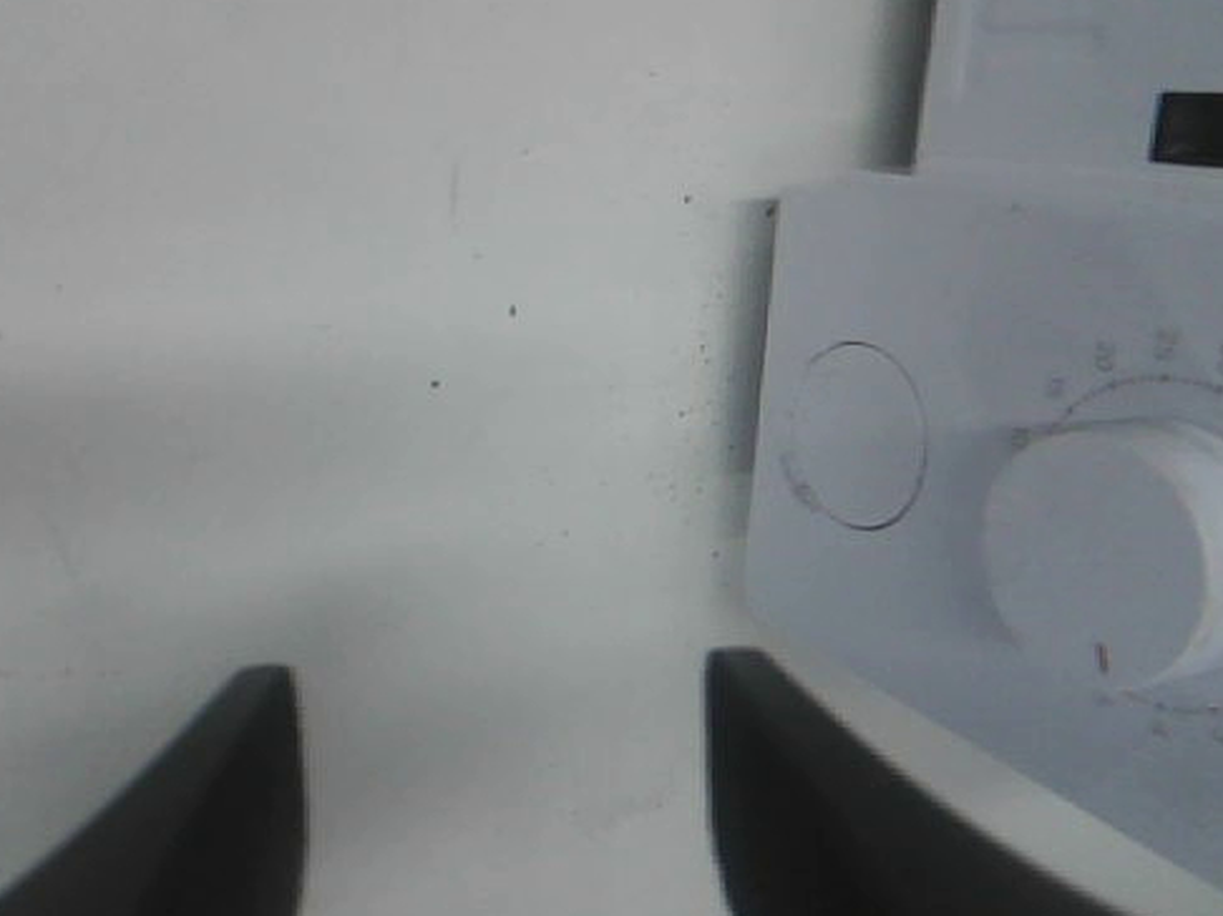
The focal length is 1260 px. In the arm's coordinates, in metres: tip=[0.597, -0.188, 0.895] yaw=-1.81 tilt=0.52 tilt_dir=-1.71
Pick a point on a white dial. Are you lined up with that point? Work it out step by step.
White dial: at (1141, 564)
Where the gripper would land: (145, 448)
Error right in the picture ~ 0.098 m
Error up in the picture ~ 0.004 m
Picture right, in the arm's axes = (cos(yaw), sin(yaw)) = (cos(-1.81), sin(-1.81)) = (-0.237, -0.972)
Picture up, in the arm's axes = (-sin(yaw), cos(yaw)) = (0.972, -0.237)
Move = error right * picture right + error up * picture up = 0.098 * (-0.237, -0.972) + 0.004 * (0.972, -0.237) = (-0.019, -0.096) m
Goal = tip + move = (0.597, -0.188) + (-0.019, -0.096) = (0.578, -0.284) m
Length of the move = sqrt((-0.019)**2 + (-0.096)**2) = 0.098 m
Lined up (within 0.02 m)? 0.098 >= 0.02, so no
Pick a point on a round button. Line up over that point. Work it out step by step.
Round button: at (859, 431)
Where the gripper would land: (145, 448)
Error right in the picture ~ 0.117 m
Error up in the picture ~ 0.000 m
Picture right, in the arm's axes = (cos(yaw), sin(yaw)) = (cos(-1.81), sin(-1.81)) = (-0.237, -0.972)
Picture up, in the arm's axes = (-sin(yaw), cos(yaw)) = (0.972, -0.237)
Move = error right * picture right + error up * picture up = 0.117 * (-0.237, -0.972) + 0.000 * (0.972, -0.237) = (-0.028, -0.114) m
Goal = tip + move = (0.597, -0.188) + (-0.028, -0.114) = (0.569, -0.302) m
Length of the move = sqrt((-0.028)**2 + (-0.114)**2) = 0.117 m
Lined up before the move (within 0.02 m)? 0.117 >= 0.02, so no
